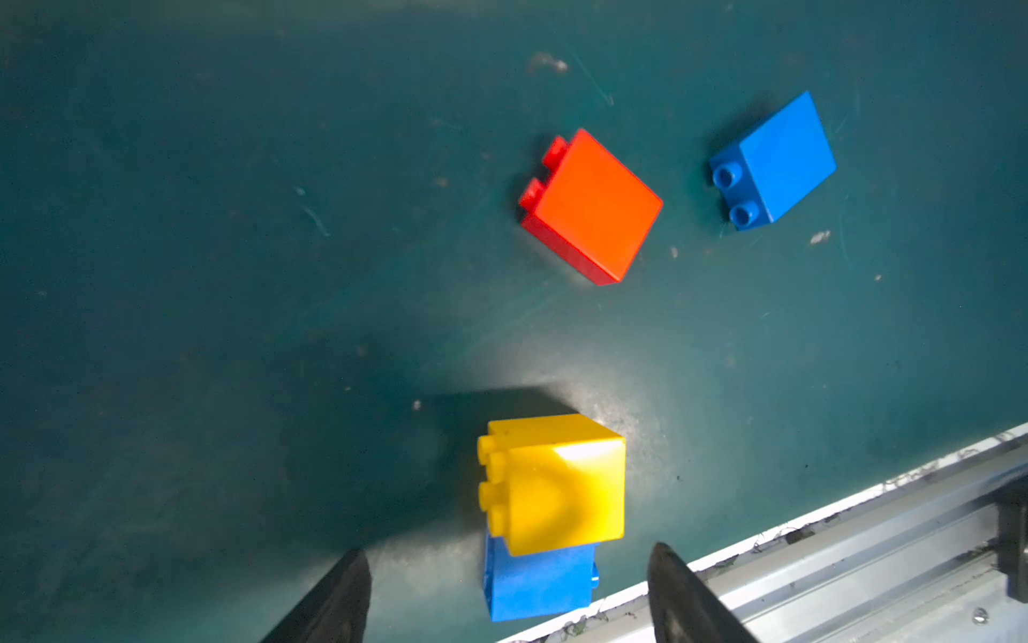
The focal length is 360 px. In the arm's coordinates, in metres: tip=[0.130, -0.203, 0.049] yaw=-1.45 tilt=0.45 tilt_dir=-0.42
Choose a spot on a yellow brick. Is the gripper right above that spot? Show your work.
Yellow brick: pixel (556, 484)
Spot straight below the gripper: (491, 520)
Gap right in the image ≈ 0.019 m
Gap up in the image ≈ 0.011 m
Image right, in the arm's axes = (cos(yaw), sin(yaw)) = (cos(-1.45), sin(-1.45)) = (0.121, -0.993)
Image up, in the arm's axes = (-sin(yaw), cos(yaw)) = (0.993, 0.121)
Move = gap right · image right + gap up · image up = 0.019 · (0.121, -0.993) + 0.011 · (0.993, 0.121) = (0.013, -0.018) m
New position = tip + move = (0.130, -0.203) + (0.013, -0.018) = (0.143, -0.221) m
Distance to move = √(0.013² + (-0.018)²) = 0.022 m
Lined up (within 0.02 m)? 0.022 ≥ 0.02, so no
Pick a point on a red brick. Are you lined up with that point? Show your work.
Red brick: pixel (589, 205)
Spot straight below the gripper: (491, 520)
Gap right in the image ≈ 0.037 m
Gap up in the image ≈ 0.092 m
Image right, in the arm's axes = (cos(yaw), sin(yaw)) = (cos(-1.45), sin(-1.45)) = (0.121, -0.993)
Image up, in the arm's axes = (-sin(yaw), cos(yaw)) = (0.993, 0.121)
Move = gap right · image right + gap up · image up = 0.037 · (0.121, -0.993) + 0.092 · (0.993, 0.121) = (0.096, -0.026) m
New position = tip + move = (0.130, -0.203) + (0.096, -0.026) = (0.226, -0.229) m
Distance to move = √(0.096² + (-0.026)²) = 0.099 m
Lined up (within 0.02 m)? 0.099 ≥ 0.02, so no
